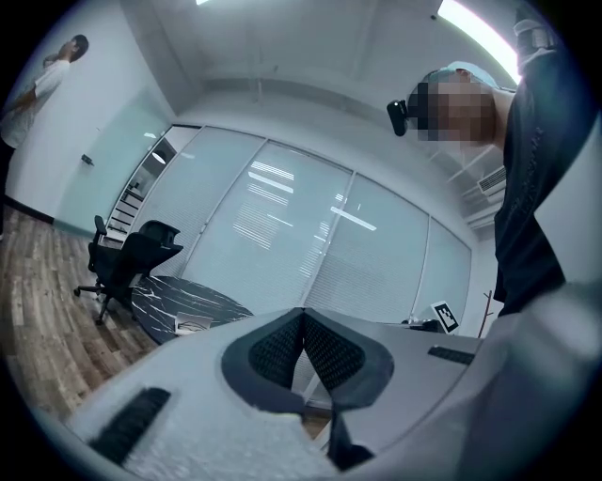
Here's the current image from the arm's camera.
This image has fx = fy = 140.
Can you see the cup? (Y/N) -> N.
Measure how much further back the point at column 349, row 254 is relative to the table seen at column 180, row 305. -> 0.68 m.
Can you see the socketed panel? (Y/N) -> N.
